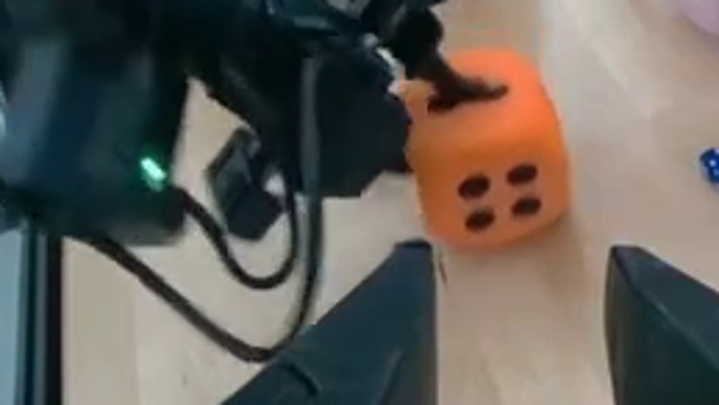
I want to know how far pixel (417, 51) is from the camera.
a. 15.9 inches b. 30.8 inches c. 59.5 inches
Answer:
a
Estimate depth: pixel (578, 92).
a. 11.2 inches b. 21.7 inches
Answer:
b
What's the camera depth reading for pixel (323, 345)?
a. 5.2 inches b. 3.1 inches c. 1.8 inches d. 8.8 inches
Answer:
b
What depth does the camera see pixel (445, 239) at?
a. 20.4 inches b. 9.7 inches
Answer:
a
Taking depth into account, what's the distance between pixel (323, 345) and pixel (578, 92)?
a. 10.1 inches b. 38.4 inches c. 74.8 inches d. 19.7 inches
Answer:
d
